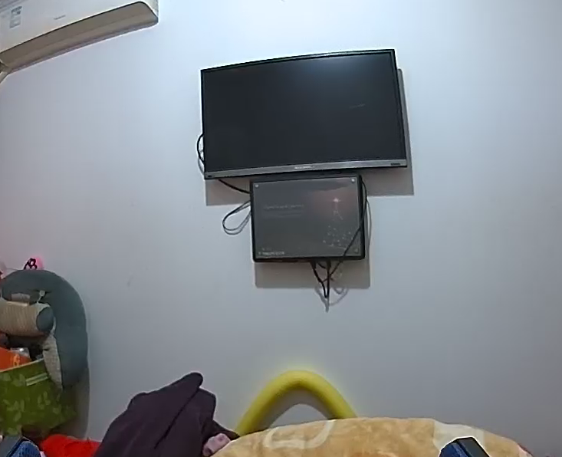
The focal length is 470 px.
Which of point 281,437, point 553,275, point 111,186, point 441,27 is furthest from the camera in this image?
point 111,186

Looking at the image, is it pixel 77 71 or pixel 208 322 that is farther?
pixel 77 71

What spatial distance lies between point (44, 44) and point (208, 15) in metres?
0.80

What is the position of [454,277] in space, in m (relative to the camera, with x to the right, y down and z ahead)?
(0.616, 0.157, 1.603)

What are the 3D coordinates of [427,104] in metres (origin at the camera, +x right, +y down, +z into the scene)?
(0.538, -0.468, 1.655)

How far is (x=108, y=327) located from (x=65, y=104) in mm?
1034

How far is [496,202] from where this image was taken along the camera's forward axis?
1.58 metres

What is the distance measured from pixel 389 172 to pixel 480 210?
0.35 meters

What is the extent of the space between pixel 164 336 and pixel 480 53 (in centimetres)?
166.7

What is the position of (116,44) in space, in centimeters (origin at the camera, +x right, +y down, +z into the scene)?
(-70.4, -85.5, 193.5)

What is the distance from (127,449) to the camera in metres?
0.94

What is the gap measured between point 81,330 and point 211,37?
1.31 m

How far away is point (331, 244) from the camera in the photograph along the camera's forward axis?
1.62 meters

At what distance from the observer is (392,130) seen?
1.61 metres

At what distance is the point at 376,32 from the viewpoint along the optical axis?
1706 millimetres

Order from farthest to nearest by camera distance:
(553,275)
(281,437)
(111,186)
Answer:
(111,186), (553,275), (281,437)

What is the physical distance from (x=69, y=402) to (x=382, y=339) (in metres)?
1.30

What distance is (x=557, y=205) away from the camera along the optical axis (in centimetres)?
153.7

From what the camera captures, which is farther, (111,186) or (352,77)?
(111,186)

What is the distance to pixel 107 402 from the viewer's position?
183.7 cm

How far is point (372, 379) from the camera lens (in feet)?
5.38

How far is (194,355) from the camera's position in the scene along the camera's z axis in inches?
69.97
